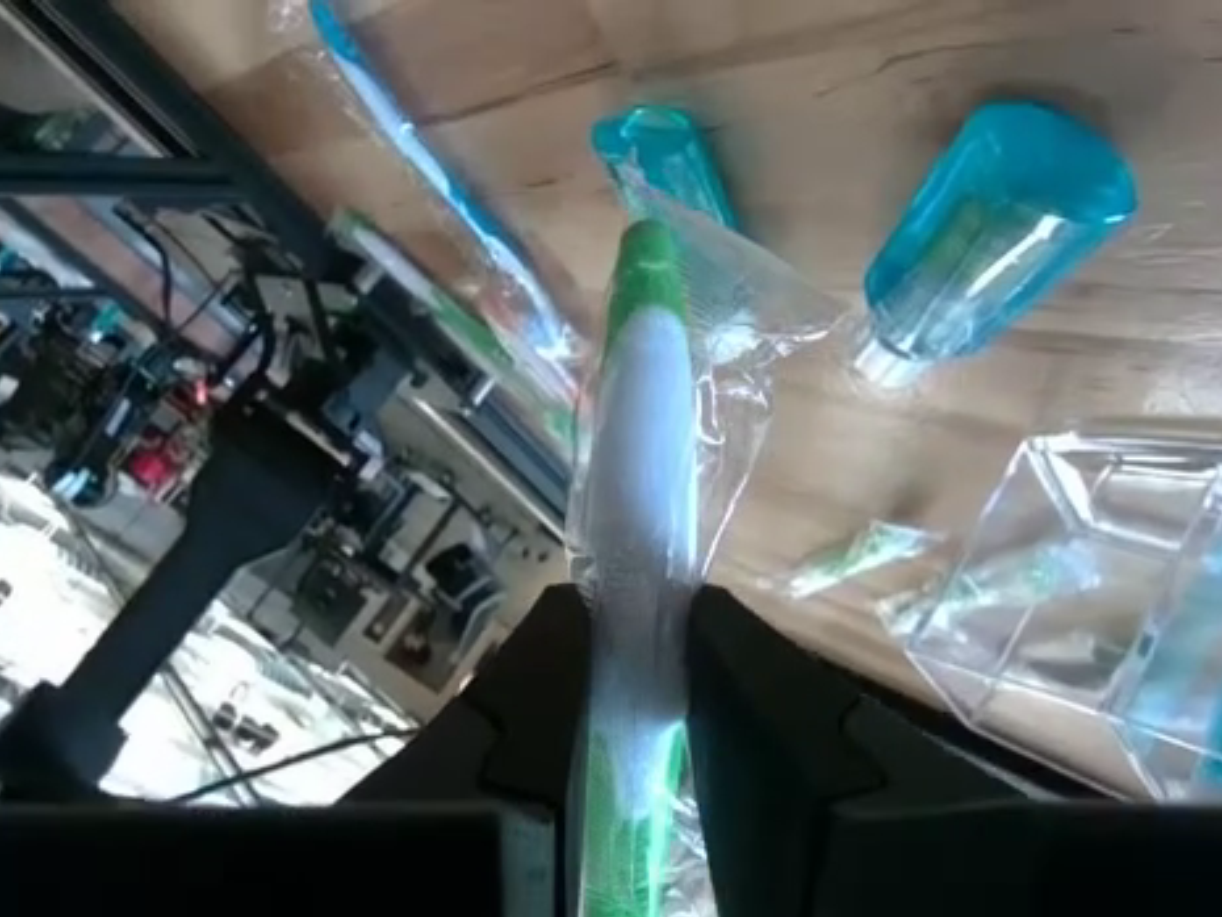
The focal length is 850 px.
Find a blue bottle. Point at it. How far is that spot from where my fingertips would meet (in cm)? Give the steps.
Where the fingertips would meet: at (649, 628), depth ~ 11.0 cm
Blue bottle: at (1023, 201), depth ~ 16.3 cm
Ahead = object depth - fingertip depth = 16.3 - 11.0 = 5.3 cm
Right of the fingertips ~ 7.7 cm
Down from the fingertips ~ -7.3 cm
Total distance = sqrt(ahead**2 + right**2 + down**2) = sqrt(5.3**2 + 7.7**2 + (-7.3)**2) = 11.9 cm
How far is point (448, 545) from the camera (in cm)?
503.7
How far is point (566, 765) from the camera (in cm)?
6.2
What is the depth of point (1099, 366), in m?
0.222
